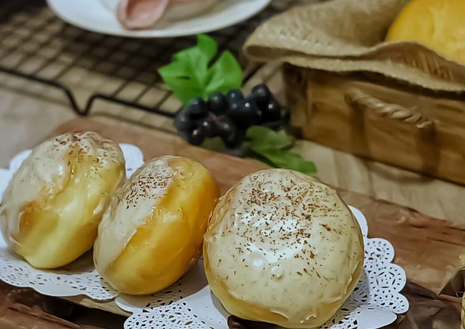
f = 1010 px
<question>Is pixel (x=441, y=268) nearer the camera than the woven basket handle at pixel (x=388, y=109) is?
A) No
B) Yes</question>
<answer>B) Yes</answer>
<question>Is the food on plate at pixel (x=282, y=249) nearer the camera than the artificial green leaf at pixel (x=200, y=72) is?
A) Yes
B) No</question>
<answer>A) Yes</answer>
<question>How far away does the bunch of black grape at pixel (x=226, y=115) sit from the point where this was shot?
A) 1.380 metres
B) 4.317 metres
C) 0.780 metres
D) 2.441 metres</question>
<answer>C) 0.780 metres</answer>
